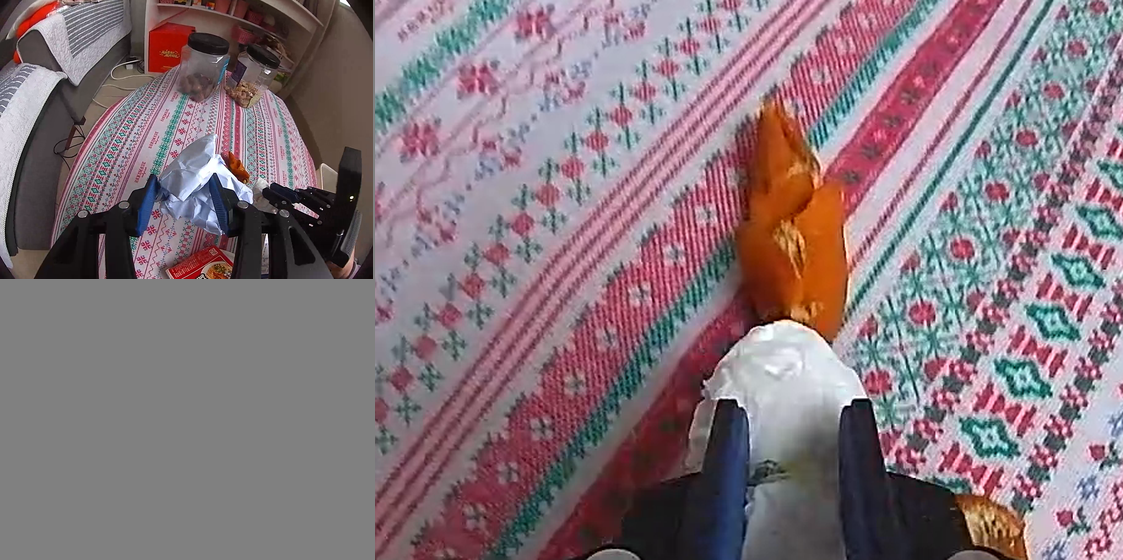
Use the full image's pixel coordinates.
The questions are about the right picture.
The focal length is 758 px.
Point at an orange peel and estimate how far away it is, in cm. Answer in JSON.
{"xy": [793, 231], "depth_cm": 18.4}
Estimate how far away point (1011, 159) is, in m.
0.216
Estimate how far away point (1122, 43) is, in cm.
23.6
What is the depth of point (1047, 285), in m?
0.196
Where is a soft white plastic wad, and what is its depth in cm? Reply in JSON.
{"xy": [787, 384], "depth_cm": 13.6}
